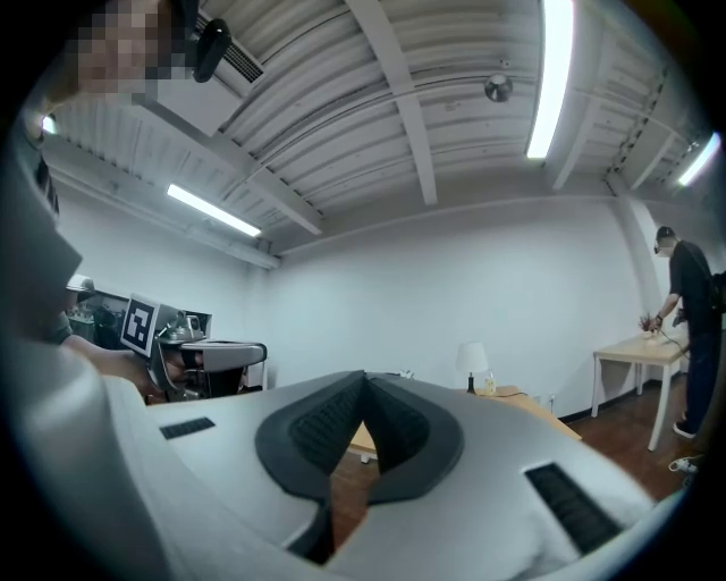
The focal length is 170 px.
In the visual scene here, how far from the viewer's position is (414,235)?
2.099 meters

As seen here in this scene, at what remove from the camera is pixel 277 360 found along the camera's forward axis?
104.83 inches

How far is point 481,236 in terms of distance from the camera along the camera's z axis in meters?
1.730

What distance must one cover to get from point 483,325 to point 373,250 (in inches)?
63.50

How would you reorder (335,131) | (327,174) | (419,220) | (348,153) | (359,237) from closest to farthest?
1. (335,131)
2. (348,153)
3. (327,174)
4. (419,220)
5. (359,237)

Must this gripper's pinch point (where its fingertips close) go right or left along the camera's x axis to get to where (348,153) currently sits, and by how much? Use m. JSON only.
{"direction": "left", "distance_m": 0.141}

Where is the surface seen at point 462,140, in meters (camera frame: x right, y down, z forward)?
(1.028, -1.500, 1.306)

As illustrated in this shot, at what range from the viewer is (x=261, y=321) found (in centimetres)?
300.1

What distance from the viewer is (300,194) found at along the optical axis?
2185mm

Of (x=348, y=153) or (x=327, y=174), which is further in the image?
(x=327, y=174)

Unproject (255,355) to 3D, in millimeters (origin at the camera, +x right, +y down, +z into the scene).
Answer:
(-131, 87, 184)

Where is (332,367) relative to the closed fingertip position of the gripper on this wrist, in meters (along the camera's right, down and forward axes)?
(-0.393, 1.052, 2.077)

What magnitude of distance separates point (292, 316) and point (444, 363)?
7.650 feet

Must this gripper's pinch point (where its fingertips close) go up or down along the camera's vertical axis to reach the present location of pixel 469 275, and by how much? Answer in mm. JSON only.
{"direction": "up", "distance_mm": 167}

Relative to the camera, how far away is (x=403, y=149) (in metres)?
1.519

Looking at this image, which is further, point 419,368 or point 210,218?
point 210,218

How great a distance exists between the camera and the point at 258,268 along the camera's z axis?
3187mm

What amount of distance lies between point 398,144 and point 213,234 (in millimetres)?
2743

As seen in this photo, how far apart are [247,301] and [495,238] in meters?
4.214

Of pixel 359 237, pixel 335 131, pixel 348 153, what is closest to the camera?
pixel 335 131

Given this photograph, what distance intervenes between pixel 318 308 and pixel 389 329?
3.710ft

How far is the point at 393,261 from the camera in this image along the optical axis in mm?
2153

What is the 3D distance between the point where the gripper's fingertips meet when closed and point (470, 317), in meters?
1.919

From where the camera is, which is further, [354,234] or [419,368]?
[354,234]

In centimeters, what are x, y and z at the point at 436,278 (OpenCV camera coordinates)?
(84.0, -7.9, 187.3)

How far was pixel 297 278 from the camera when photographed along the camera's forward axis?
112.37 inches

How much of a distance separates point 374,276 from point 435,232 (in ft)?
3.096
